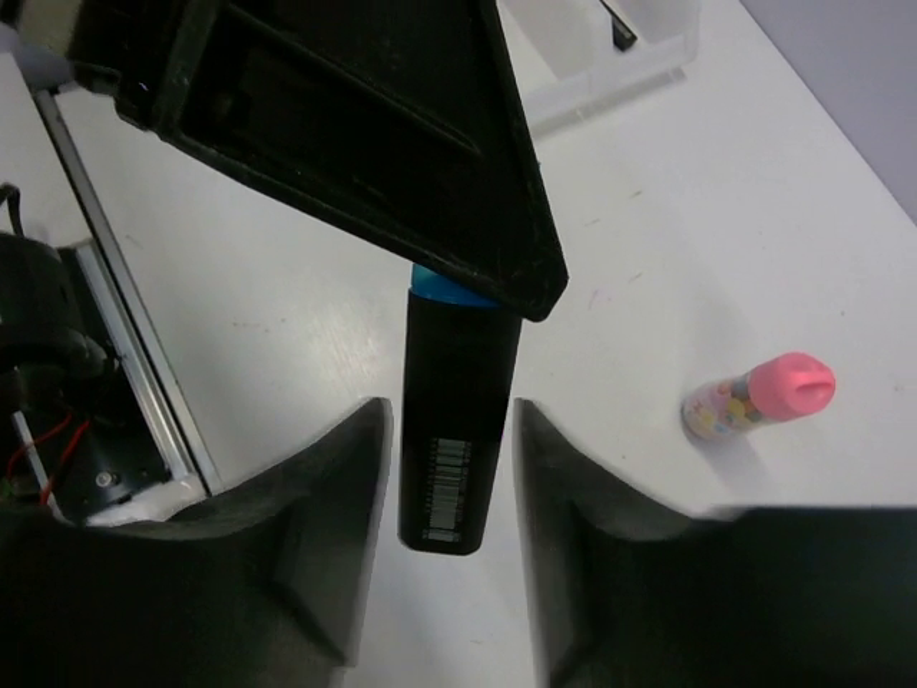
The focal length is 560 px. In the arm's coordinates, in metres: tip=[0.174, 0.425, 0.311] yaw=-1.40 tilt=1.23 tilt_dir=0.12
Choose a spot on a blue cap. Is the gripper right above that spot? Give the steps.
Blue cap: pixel (442, 288)
Going straight down, the gripper lands at: (449, 412)
Gap right in the image: about -0.005 m
Gap up in the image: about 0.024 m
Image right, in the arm's axes = (cos(yaw), sin(yaw)) = (cos(-1.40), sin(-1.40)) = (0.170, -0.985)
Image up, in the arm's axes = (-sin(yaw), cos(yaw)) = (0.985, 0.170)
Move = gap right * image right + gap up * image up = -0.005 * (0.170, -0.985) + 0.024 * (0.985, 0.170) = (0.023, 0.009) m
Goal = tip + move = (0.174, 0.425) + (0.023, 0.009) = (0.197, 0.434) m
Distance to move = sqrt(0.023^2 + 0.009^2) = 0.025 m
Lined up (within 0.02 m)? 0.025 >= 0.02, so no
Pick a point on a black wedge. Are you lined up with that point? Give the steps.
Black wedge: pixel (358, 142)
Going straight down, the gripper lands at: (449, 412)
Gap right in the image: about -0.024 m
Gap up in the image: about 0.043 m
Image right, in the arm's axes = (cos(yaw), sin(yaw)) = (cos(-1.40), sin(-1.40)) = (0.170, -0.985)
Image up, in the arm's axes = (-sin(yaw), cos(yaw)) = (0.985, 0.170)
Move = gap right * image right + gap up * image up = -0.024 * (0.170, -0.985) + 0.043 * (0.985, 0.170) = (0.038, 0.031) m
Goal = tip + move = (0.174, 0.425) + (0.038, 0.031) = (0.212, 0.456) m
Distance to move = sqrt(0.038^2 + 0.031^2) = 0.049 m
Lined up (within 0.02 m)? 0.049 >= 0.02, so no
